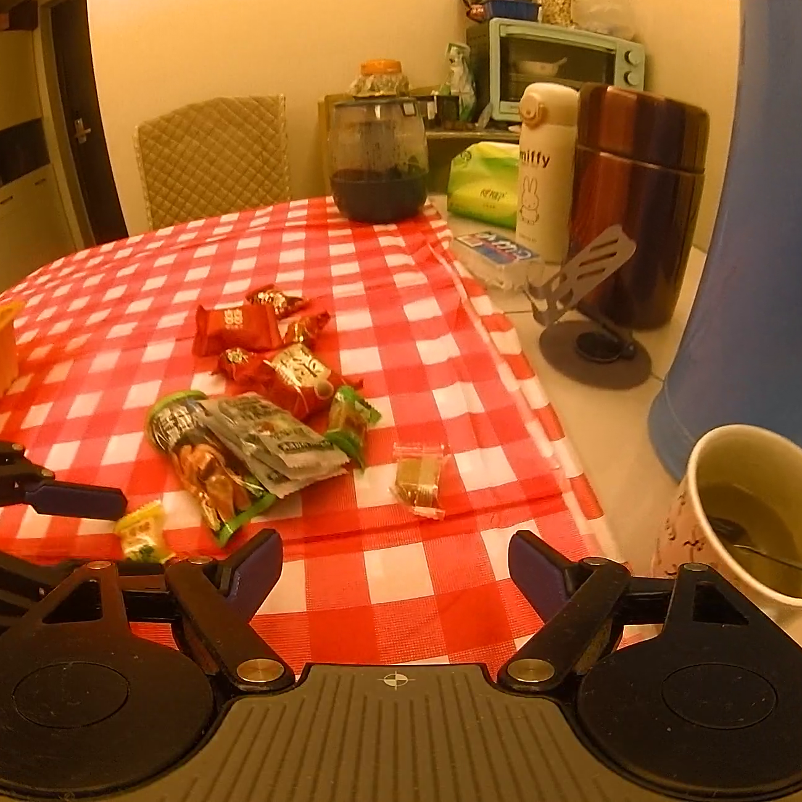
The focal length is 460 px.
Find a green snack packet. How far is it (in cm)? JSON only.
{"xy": [350, 419], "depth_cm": 25.4}
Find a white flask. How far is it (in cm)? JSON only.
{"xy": [548, 107], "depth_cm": 33.5}
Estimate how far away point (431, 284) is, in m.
0.387
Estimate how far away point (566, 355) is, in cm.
31.8
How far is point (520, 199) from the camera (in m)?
0.422
